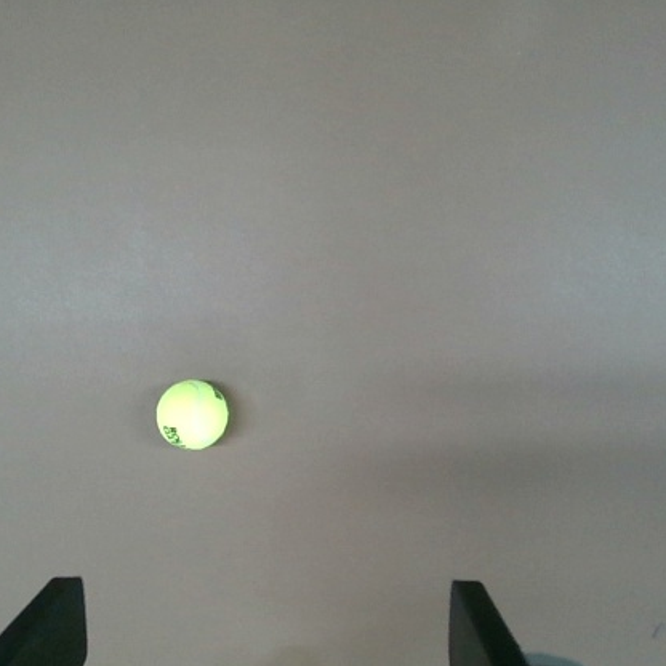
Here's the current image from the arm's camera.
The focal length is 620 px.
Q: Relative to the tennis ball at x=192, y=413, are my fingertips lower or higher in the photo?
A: lower
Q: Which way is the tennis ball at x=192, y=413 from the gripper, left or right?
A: left
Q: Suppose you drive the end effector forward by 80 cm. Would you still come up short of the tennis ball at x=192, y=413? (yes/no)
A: no
